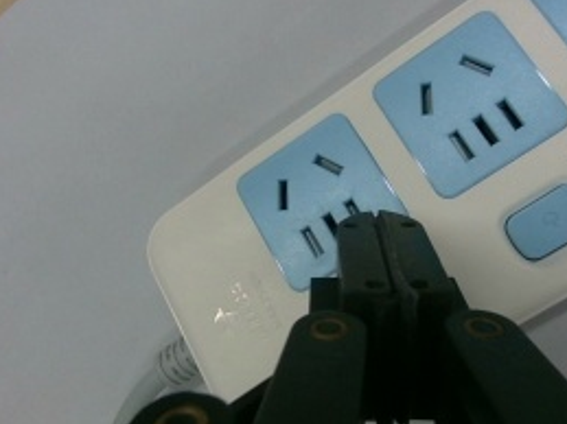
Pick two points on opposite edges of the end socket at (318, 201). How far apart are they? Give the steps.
True size ≈ 3.4 cm
Edge pixels: (263, 239), (376, 164)
Apparent size = √((376 - 263)² + (239 - 164)²) = 136 px
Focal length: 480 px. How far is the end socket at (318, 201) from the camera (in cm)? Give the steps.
Depth = focal length · true size / apparent size = 480 · 3.4 / 136 = 12.0 cm
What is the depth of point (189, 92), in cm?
16.7
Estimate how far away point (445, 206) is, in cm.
10.9
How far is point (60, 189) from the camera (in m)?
0.18
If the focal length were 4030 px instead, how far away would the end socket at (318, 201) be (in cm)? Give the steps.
Depth = focal length · true size / apparent size = 4030 · 3.4 / 136 = 100.8 cm
